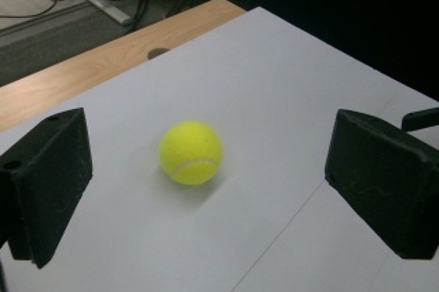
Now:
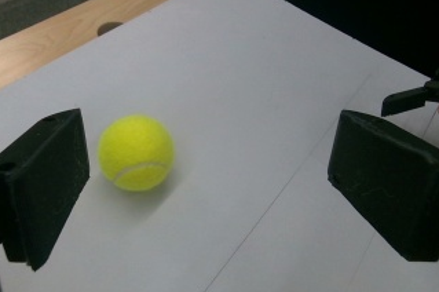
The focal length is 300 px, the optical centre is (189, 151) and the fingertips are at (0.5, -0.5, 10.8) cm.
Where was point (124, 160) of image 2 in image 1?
[185, 155]
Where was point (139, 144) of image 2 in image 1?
[197, 142]
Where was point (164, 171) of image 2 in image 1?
[215, 168]
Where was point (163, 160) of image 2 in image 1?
[215, 157]
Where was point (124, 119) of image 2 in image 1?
[183, 122]
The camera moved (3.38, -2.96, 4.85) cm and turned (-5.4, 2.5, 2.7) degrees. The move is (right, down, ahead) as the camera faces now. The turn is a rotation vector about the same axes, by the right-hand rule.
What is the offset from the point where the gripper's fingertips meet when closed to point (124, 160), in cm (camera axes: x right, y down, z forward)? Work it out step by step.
Match in image 1: (185, 155)
Lens distortion: small
Without the rotation = (185, 155) rotated by (5.4, -2.5, -2.7) degrees = (171, 127)
Parallax in x = 171 − 124 = 47 px
Pixels from centre = 171 − 189 = -18 px
Depth = (focal length × move right − pixels from centre × move ahead) / parallax = (300 × 3.38 − (-18) × 4.85) / 47 = (1014 − (-87.3)) / 47 = 1101.3 / 47 = 23.4 cm
Right of the camera = (x − centre x) × depth / focal length = (124 − 189) × 23.4 / 300 = -5.1 cm
Down from the camera = (y − centre y) × depth / focal length = (160 − 151) × 23.4 / 300 = 0.7 cm
From the fingertips = (right, down, depth) − fingertips = (-5.1, 0.7, 23.4) − (0.5, -0.5, 10.8) = (-5.6, 1.2, 12.6) cm
Is that point where the fingertips would close? no
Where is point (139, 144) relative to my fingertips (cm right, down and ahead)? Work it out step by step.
Match in image 1: (197, 142)
Lens distortion: small
Without the rotation = (197, 142) rotated by (5.4, -2.5, -2.7) degrees = (183, 113)
Parallax in x = 183 − 139 = 44 px
Pixels from centre = 183 − 189 = -6 px
Depth = (focal length × move right − pixels from centre × move ahead) / parallax = (300 × 3.38 − (-6) × 4.85) / 44 = (1014 − (-29.1)) / 44 = 1043.1 / 44 = 23.7 cm
Right of the camera = (x − centre x) × depth / focal length = (139 − 189) × 23.7 / 300 = -4.0 cm
Down from the camera = (y − centre y) × depth / focal length = (144 − 151) × 23.7 / 300 = -0.6 cm
From the fingertips = (right, down, depth) − fingertips = (-4.0, -0.6, 23.7) − (0.5, -0.5, 10.8) = (-4.5, -0.1, 12.9) cm
Is that point where the fingertips would close? no
